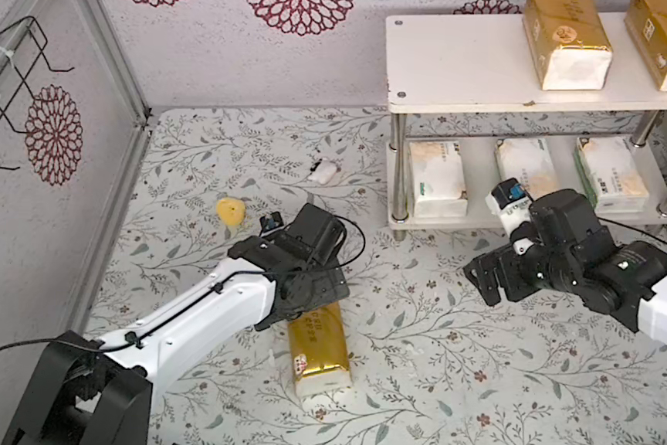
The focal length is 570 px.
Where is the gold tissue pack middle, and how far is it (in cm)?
(569, 38), 72.7 cm
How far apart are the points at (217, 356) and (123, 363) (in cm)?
47.5
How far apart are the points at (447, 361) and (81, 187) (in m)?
0.725
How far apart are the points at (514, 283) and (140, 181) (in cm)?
76.8
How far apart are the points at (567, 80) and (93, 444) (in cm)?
64.8
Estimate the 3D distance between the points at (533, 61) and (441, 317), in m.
0.434
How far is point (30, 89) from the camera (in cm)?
84.4
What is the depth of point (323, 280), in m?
0.801
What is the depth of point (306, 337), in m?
0.840
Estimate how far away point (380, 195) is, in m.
1.104
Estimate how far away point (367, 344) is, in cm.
91.4
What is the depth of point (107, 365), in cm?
45.8
